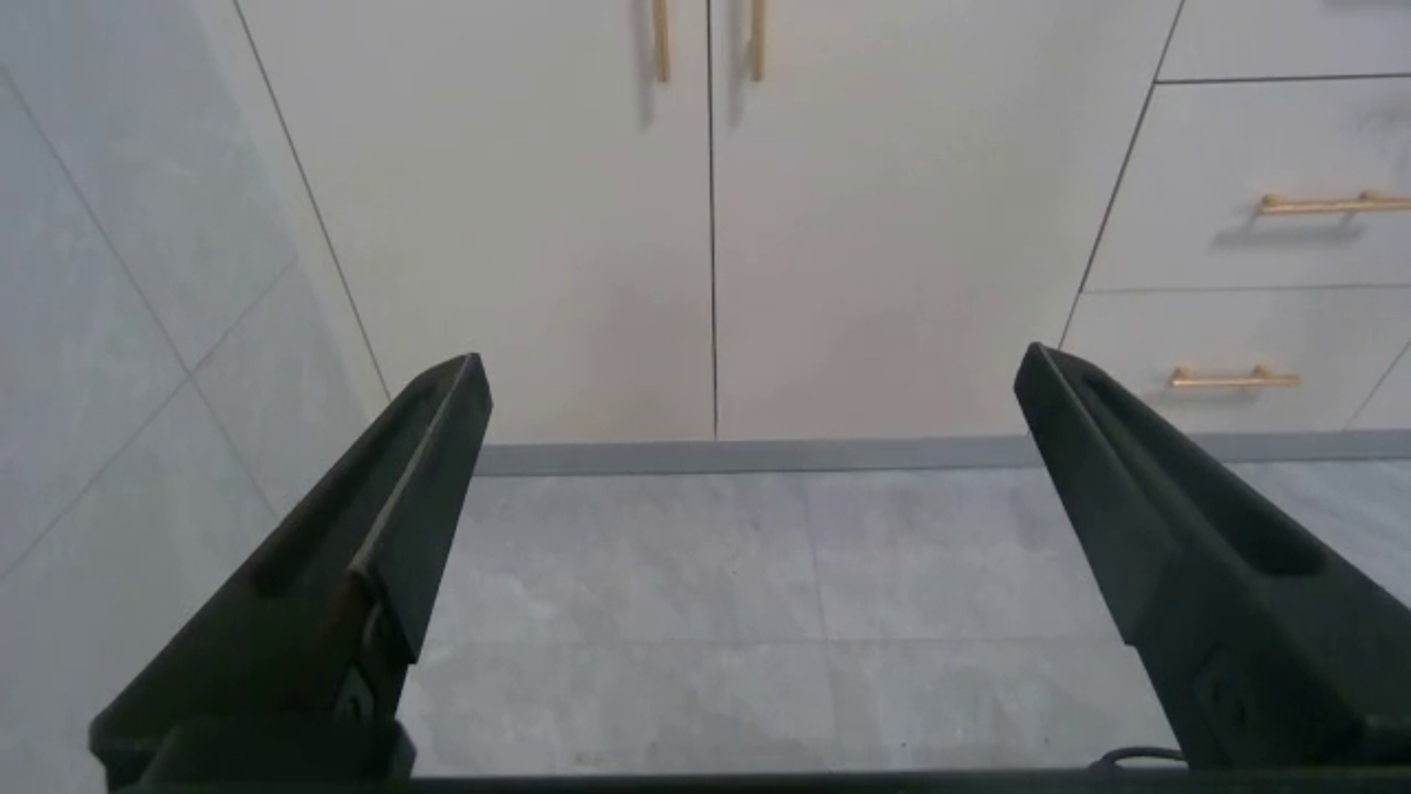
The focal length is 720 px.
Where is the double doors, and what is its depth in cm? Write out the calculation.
Pixel: (706, 223)
Edge pixels: (325, 221), (1101, 221)
Size in pixels = 1101 - 325 = 776 px
Physical size ≈ 81.3 cm
Depth = focal length * physical size / size in pixels = 720 * 81.3 / 776 = 75.4 cm
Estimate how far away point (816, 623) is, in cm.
86.8
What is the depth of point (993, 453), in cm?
104.1
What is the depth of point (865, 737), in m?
0.759
